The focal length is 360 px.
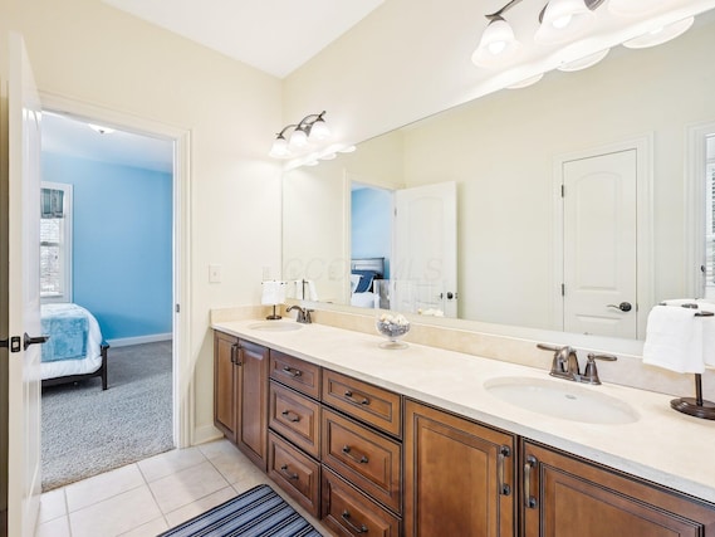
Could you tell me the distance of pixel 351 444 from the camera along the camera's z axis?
55.9 inches

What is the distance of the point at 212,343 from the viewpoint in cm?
251

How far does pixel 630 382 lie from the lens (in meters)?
1.19

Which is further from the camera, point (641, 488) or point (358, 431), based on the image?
point (358, 431)

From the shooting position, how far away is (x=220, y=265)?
2.53 metres

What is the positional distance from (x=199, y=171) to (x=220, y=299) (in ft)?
2.91

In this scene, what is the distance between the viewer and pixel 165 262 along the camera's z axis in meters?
5.50

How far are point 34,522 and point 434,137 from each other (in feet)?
8.36

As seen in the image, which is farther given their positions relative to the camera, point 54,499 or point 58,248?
point 58,248

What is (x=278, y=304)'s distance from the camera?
9.06 ft

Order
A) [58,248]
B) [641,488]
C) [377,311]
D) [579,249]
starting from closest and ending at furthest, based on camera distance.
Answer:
[641,488] < [579,249] < [377,311] < [58,248]

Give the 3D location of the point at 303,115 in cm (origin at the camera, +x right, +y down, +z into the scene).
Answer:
(-40, -115, 269)

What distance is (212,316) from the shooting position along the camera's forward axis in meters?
2.49

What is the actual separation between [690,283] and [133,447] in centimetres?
303

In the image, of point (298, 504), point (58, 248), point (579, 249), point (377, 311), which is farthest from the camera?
point (58, 248)

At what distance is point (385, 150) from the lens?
2121mm

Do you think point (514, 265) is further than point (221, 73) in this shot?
No

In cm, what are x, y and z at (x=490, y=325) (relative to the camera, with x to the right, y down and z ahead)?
(61, 26, 162)

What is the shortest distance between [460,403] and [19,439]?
149 cm

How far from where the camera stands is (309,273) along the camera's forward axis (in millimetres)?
2696

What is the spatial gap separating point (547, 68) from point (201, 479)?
8.74 feet

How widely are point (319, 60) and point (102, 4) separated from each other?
128 centimetres

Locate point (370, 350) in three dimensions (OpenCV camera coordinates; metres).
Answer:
(0.06, 0.40, 1.74)
